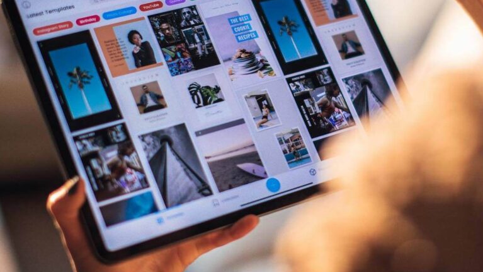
Input: What is the distance between the camera and the tablet screen?
Output: 68.5 centimetres.
Input: How far from the camera would you say the point at (x=334, y=93) is?
Output: 71.4 centimetres.
Input: Say the depth of the point at (x=222, y=121).
Output: 67.8 centimetres.
Input: What distance is the point at (x=327, y=34) from the camera at?
Output: 73.1 centimetres.
Input: Can you tell how far the point at (x=218, y=197) is from the camera?
Output: 66.0 centimetres.
